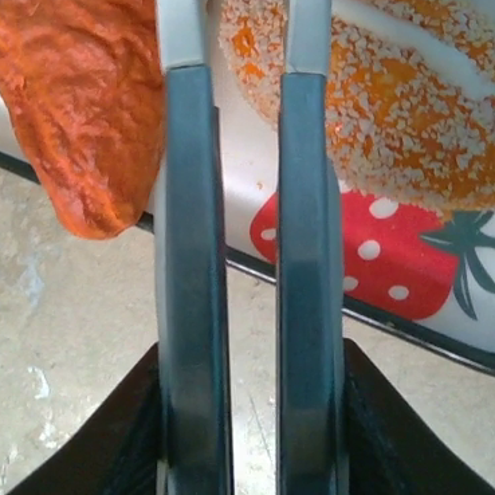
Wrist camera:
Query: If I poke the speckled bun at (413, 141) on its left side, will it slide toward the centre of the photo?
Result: no
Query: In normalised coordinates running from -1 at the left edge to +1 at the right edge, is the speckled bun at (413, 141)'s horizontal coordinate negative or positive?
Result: positive
